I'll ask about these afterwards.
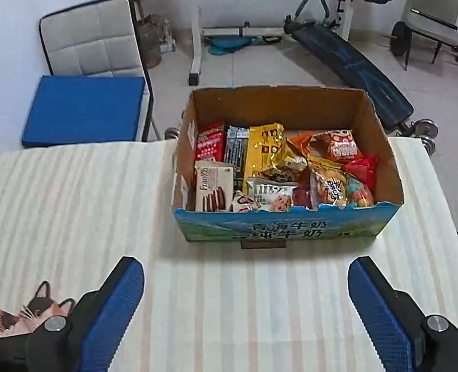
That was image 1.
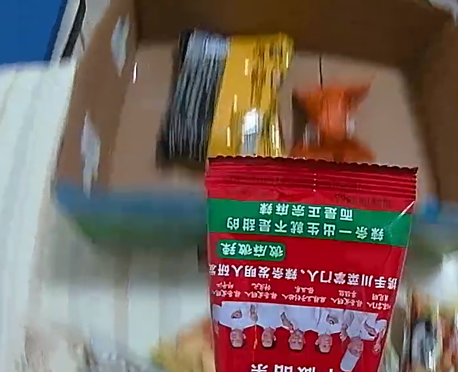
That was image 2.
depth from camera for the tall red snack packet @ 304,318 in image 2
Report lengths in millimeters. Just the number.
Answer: 94
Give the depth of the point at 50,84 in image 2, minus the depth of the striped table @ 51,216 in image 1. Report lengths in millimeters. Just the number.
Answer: -118
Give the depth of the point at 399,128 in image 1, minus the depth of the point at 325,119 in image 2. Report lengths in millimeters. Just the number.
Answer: 1145
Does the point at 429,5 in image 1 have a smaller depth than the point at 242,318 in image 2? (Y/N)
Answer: N.
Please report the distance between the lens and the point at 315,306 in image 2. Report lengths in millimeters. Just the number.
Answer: 94
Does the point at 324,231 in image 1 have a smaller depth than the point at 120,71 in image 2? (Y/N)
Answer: N.
